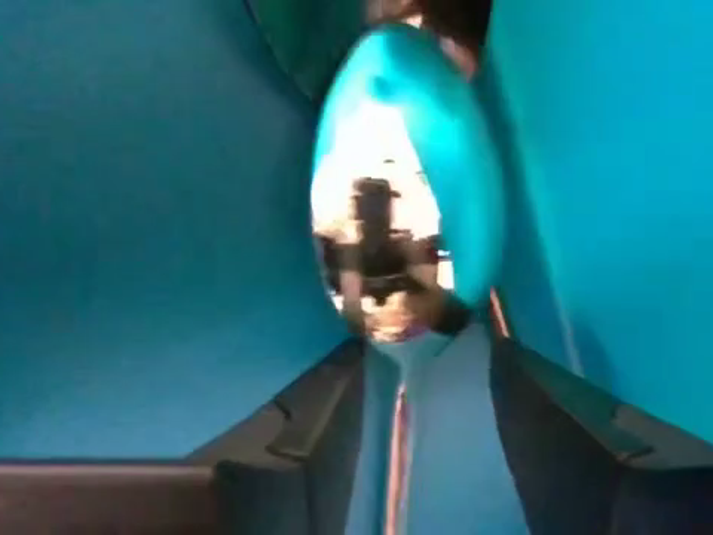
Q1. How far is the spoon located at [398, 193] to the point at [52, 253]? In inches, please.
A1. ~2.6 inches

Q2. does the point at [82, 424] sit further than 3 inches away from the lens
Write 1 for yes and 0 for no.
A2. 1

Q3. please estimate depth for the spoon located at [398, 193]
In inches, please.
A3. ~3.5 inches

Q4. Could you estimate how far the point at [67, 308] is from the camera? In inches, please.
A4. ~3.9 inches

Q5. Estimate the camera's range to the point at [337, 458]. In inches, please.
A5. ~2.9 inches

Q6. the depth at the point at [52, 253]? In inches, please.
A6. ~3.7 inches

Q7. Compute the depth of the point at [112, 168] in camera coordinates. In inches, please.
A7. ~3.6 inches

